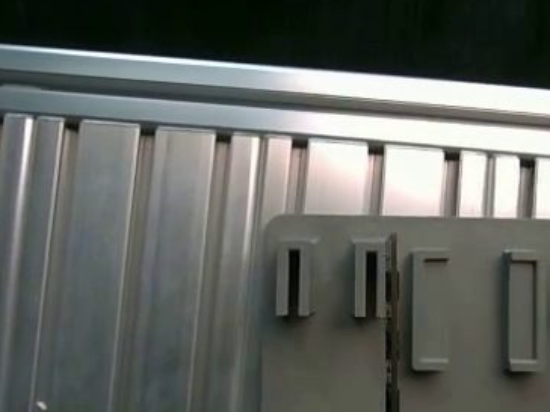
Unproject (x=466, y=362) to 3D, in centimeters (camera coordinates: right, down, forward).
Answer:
(9.5, 7.8, 28.5)

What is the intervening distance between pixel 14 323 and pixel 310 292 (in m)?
0.154

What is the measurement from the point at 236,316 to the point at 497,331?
132mm

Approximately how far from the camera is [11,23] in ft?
3.978

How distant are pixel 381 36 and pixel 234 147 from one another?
89.8 cm

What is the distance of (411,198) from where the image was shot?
30.3 cm

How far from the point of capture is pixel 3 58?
335 millimetres

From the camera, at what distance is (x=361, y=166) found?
30.8 centimetres

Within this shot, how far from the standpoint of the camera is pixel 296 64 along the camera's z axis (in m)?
1.145

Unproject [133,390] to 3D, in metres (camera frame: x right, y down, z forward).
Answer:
(-0.070, 0.093, 0.307)

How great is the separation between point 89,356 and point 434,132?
210 mm

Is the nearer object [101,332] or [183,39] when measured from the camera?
[101,332]

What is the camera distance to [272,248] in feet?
1.000

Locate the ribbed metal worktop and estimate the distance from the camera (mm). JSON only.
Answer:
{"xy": [100, 325], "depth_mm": 312}

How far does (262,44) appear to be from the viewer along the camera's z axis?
1157mm

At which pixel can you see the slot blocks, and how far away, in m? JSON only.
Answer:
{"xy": [369, 279], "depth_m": 0.280}

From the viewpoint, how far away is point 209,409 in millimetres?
301

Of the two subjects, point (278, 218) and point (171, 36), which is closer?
point (278, 218)

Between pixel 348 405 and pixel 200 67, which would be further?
pixel 200 67
